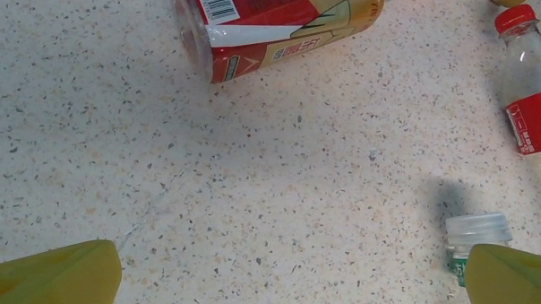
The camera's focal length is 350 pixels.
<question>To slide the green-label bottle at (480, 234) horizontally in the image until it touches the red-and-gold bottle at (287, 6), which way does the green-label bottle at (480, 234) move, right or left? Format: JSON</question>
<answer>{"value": "left"}</answer>
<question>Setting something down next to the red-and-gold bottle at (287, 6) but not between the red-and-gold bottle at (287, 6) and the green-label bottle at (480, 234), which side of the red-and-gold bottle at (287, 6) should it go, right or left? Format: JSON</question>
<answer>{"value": "left"}</answer>
